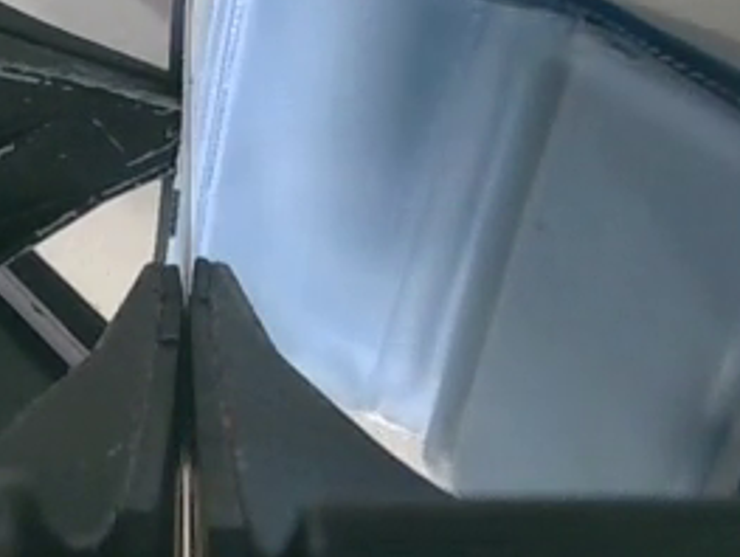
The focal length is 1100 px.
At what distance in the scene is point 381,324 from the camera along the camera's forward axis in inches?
9.01

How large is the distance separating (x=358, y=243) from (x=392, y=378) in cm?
2.9

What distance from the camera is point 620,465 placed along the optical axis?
192 millimetres

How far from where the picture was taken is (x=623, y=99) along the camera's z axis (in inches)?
7.09

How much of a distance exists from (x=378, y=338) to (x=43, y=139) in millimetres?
81

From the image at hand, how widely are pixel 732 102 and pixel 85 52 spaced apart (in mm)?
126

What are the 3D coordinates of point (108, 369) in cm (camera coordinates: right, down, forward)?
(-2.4, 0.8, 10.0)

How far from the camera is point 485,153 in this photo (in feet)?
0.662

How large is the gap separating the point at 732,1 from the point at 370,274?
8.6cm

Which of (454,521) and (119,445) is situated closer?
(454,521)

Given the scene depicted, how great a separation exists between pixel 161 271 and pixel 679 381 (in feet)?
0.289

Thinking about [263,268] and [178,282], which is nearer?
[178,282]

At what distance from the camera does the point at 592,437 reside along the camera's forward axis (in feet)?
0.639

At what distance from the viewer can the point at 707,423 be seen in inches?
7.06

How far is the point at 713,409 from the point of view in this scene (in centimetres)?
17.8

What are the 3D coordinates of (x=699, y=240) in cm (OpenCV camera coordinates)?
(4.9, -0.6, 17.4)

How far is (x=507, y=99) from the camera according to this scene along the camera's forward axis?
19.5 cm

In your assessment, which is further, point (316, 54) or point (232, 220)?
point (232, 220)

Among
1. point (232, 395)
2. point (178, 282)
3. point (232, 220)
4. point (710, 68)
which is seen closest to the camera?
point (232, 395)

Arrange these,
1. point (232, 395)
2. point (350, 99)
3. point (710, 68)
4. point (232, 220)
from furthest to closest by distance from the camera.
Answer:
point (232, 220) → point (350, 99) → point (710, 68) → point (232, 395)

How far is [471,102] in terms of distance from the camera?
0.660 feet

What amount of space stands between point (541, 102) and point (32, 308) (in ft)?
0.631

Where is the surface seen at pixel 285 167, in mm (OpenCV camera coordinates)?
(-18, -24, 229)
